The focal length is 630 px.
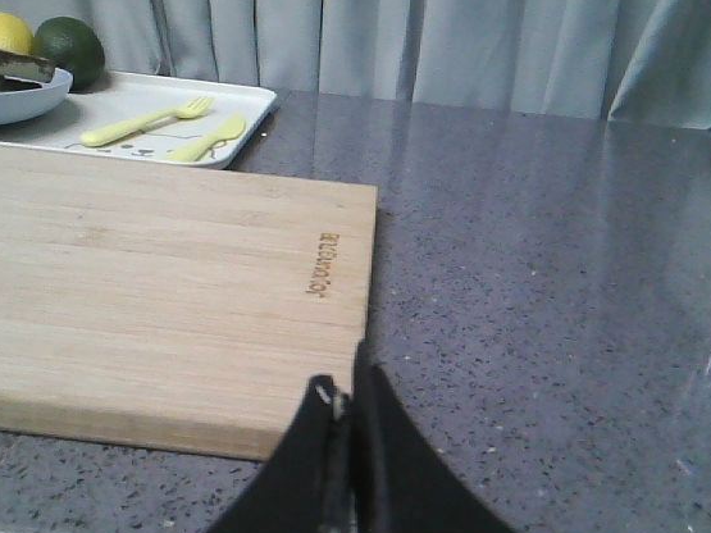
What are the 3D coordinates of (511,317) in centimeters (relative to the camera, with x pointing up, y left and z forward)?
(-2.5, -7.8, 31.9)

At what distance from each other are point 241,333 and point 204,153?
10.77 inches

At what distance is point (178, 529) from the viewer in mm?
190

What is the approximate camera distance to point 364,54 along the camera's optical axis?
0.738 metres

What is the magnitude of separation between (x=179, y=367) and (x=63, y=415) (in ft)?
0.135

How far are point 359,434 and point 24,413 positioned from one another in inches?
6.54

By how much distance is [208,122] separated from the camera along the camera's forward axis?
1.877 ft

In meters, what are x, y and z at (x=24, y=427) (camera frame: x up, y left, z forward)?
(-0.055, 0.113, 0.215)

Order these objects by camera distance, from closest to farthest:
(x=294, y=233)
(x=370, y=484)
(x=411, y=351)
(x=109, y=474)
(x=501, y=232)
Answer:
(x=370, y=484), (x=109, y=474), (x=411, y=351), (x=294, y=233), (x=501, y=232)

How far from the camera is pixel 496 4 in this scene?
2.284 ft

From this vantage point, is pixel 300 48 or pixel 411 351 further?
pixel 300 48

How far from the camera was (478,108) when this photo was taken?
0.749 m

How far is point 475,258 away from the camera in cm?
37.6

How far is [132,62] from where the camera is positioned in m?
0.757

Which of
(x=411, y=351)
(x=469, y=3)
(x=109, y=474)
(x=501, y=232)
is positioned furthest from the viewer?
(x=469, y=3)

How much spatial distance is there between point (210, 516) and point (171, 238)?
165 millimetres

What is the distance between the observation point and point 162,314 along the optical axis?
26.0 cm

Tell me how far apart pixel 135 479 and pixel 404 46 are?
623 mm

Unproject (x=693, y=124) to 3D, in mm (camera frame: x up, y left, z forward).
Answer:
(162, -387, 736)

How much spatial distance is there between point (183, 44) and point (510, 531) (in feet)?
2.481

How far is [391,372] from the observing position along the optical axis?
10.59 inches

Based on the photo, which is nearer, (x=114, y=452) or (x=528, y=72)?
(x=114, y=452)
